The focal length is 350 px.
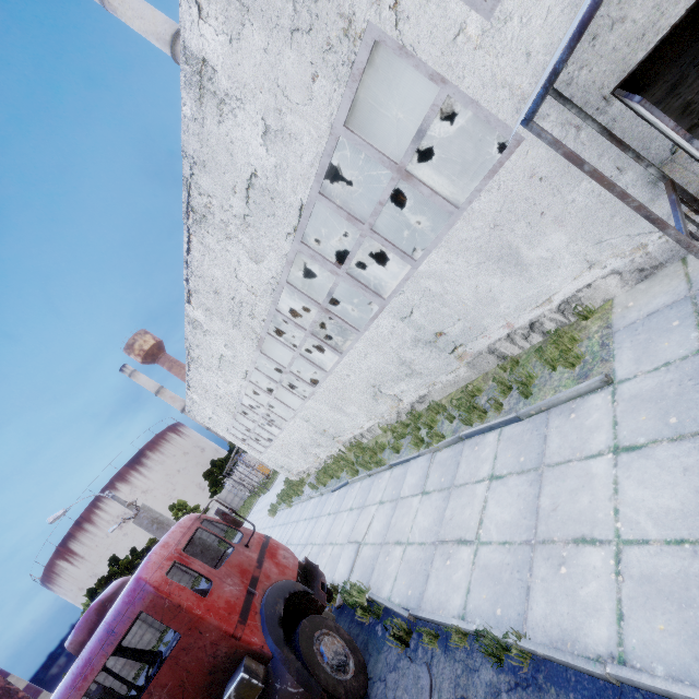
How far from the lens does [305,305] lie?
1112 inches

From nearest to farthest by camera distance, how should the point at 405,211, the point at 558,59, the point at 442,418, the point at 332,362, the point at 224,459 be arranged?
the point at 558,59
the point at 442,418
the point at 405,211
the point at 332,362
the point at 224,459

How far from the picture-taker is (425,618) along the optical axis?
4805 millimetres

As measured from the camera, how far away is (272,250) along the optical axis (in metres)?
8.09

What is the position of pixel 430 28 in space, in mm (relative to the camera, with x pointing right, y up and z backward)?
(981, 3866, -4215)

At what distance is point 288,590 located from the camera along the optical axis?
5645 millimetres

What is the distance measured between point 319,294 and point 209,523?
120 ft

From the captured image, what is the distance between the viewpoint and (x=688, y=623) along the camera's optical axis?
2.59 m

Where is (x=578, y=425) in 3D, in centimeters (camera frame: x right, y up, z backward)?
(303, -101, -463)

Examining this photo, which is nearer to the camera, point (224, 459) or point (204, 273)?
point (204, 273)

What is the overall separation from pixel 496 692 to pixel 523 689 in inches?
14.0

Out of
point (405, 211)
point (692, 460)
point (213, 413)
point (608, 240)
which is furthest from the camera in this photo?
point (213, 413)

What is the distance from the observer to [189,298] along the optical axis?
11.3m

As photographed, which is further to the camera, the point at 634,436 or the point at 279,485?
the point at 279,485

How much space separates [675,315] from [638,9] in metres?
3.28

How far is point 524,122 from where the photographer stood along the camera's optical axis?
3.22 metres

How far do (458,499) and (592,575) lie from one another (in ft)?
8.76

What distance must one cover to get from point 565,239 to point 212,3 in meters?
6.18

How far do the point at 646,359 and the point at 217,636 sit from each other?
20.9 ft

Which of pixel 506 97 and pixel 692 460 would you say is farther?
pixel 506 97

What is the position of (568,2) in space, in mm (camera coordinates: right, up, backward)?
(2266, 3589, -3617)

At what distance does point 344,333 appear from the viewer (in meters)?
19.8

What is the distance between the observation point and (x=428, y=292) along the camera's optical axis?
7.01m
